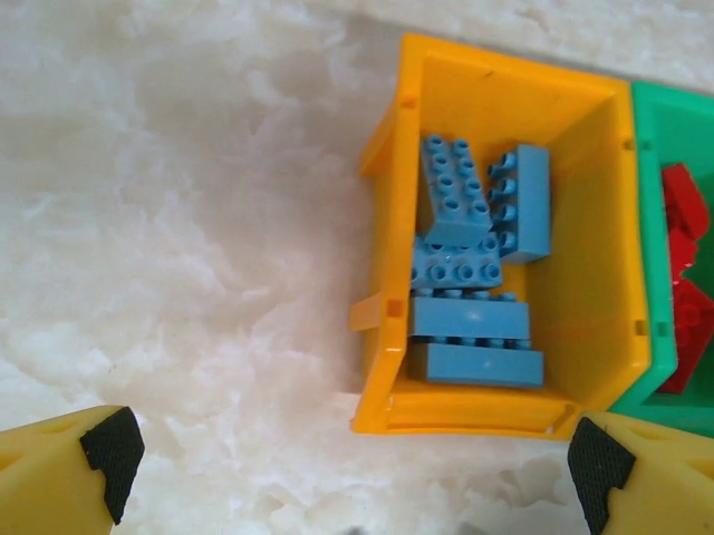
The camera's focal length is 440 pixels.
If the orange bin at column 497, row 100 were shoved to the left across the picture, would it head toward the middle or the edge?
The middle
Would turning the camera left swing it toward or away from the green container at column 673, row 117?
Away from
